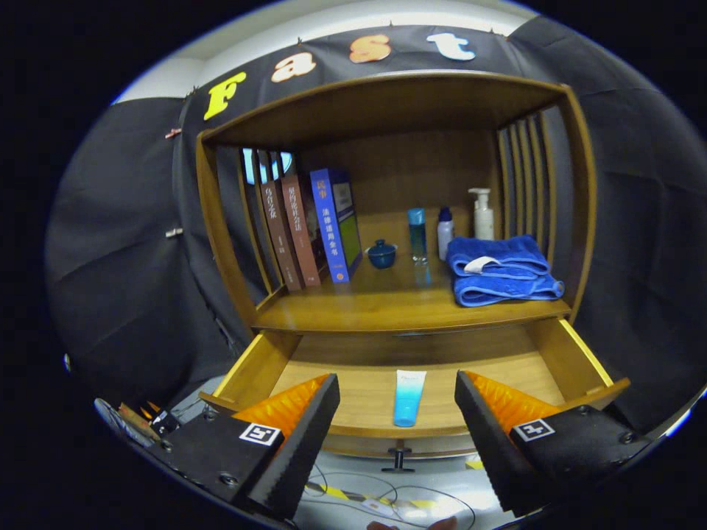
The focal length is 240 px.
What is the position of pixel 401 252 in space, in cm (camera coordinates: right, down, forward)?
(12.4, -4.0, 62.6)

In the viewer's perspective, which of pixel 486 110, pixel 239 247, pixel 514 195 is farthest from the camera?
pixel 239 247

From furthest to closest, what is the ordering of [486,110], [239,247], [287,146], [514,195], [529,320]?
[239,247]
[287,146]
[514,195]
[486,110]
[529,320]

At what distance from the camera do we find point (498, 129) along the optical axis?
1.373 ft

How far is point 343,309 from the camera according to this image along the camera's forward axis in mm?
405

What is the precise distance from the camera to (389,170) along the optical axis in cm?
55.9

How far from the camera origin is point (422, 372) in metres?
0.35

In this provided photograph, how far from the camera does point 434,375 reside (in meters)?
0.34

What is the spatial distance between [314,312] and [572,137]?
19.95 inches

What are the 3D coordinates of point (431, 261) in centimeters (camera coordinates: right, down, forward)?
(17.7, -1.0, 53.3)

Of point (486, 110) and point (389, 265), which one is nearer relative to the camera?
point (486, 110)

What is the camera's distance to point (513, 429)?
0.05 meters

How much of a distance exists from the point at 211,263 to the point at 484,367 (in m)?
1.32

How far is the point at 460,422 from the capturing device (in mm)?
239

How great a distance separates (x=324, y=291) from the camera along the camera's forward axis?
0.49 meters

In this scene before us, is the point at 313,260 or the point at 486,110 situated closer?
the point at 486,110

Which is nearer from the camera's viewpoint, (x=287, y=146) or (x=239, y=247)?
(x=287, y=146)

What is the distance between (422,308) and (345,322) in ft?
0.40

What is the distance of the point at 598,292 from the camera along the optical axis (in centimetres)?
52.3

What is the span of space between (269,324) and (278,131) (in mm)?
396

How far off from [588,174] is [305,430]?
0.37 meters

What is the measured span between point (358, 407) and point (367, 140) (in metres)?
0.66

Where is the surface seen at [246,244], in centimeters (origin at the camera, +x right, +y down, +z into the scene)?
(-52.5, -11.5, 109.1)
